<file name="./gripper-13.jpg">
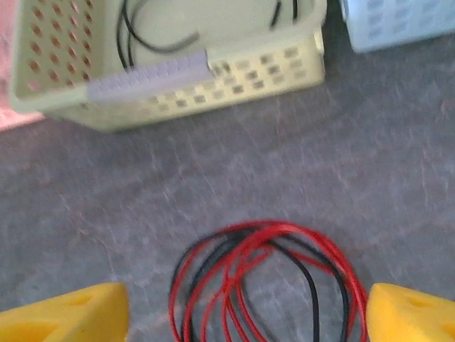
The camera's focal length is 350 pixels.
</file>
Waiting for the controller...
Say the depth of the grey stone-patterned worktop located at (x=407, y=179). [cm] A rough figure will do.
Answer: 21
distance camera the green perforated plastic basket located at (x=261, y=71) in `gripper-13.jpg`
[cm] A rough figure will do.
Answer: 22
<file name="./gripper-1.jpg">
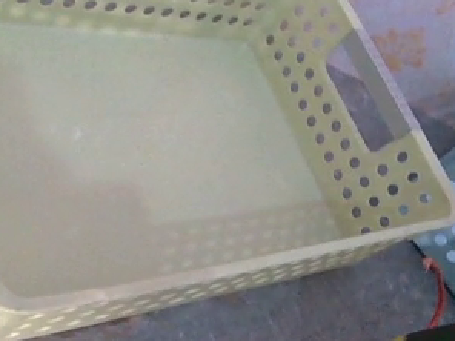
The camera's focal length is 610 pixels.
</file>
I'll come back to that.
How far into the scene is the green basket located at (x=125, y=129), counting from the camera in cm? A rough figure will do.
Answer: 37
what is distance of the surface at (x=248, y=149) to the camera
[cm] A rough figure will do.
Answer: 42
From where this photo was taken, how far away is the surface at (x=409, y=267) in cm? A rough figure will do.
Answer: 46
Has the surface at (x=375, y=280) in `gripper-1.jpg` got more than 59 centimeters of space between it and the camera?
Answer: no
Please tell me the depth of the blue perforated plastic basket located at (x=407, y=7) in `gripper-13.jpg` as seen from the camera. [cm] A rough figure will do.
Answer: 18
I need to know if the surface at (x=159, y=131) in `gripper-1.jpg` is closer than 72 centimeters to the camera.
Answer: yes
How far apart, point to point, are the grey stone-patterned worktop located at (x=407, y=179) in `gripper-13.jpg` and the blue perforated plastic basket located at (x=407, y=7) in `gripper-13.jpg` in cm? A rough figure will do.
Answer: 10
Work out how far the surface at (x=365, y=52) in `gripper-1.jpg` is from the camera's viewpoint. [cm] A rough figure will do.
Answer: 41
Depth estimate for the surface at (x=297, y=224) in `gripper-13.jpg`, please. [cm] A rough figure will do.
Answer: 23
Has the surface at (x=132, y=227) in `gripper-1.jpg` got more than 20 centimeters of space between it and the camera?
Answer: yes
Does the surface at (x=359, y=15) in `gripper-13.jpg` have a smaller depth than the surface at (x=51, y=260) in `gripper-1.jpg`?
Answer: yes
